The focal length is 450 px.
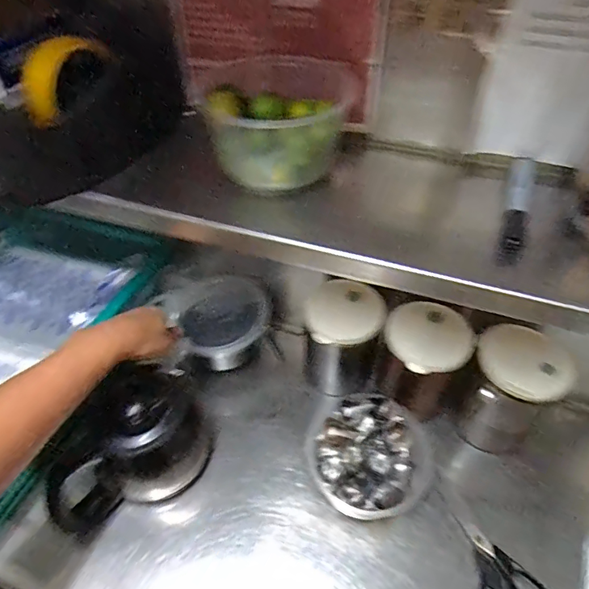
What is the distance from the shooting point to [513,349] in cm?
52.2

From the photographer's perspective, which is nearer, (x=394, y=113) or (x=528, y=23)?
(x=528, y=23)

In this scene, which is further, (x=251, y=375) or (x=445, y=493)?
(x=251, y=375)

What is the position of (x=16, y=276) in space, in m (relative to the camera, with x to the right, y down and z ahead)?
(-0.431, -0.029, 0.692)

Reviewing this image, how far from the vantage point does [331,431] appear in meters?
0.520

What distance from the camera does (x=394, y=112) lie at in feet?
1.441

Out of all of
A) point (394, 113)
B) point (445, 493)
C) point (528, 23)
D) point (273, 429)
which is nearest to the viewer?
point (528, 23)

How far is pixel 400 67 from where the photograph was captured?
0.412 m

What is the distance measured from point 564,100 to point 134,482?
593 millimetres

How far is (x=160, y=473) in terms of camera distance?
1.796ft

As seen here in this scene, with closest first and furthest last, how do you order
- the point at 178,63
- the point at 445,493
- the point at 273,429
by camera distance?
1. the point at 178,63
2. the point at 445,493
3. the point at 273,429

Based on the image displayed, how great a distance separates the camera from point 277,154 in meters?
0.393

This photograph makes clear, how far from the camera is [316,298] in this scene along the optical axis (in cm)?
60.5

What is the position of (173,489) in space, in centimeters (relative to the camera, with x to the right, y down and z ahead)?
(-15.0, 24.1, 55.2)

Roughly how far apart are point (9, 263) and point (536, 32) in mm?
752

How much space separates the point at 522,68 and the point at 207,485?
56.1 cm

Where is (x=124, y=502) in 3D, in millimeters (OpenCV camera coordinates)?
(-202, 247, 531)

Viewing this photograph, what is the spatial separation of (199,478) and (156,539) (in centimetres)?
8.2

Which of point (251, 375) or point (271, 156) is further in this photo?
point (251, 375)

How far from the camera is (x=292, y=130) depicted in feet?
1.257

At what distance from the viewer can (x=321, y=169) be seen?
417 millimetres

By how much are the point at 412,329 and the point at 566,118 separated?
0.892 feet

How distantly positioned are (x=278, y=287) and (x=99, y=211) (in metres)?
0.269
